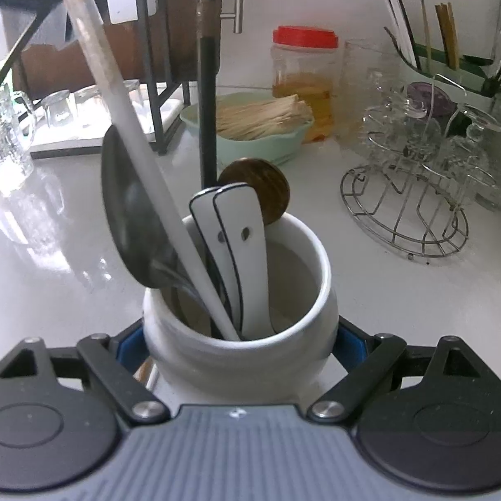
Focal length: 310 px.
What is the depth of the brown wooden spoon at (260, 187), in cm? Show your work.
Physical span ≈ 2.7 cm
Edge pixels: (232, 162), (286, 209)
Span in pixels = √((286 - 232)² + (209 - 162)²) = 72 px
Distance = focal length · physical span / span in pixels = 310 · 2.7 / 72 = 11.6 cm
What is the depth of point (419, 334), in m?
0.218
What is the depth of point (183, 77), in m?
0.398
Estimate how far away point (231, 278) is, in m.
0.102
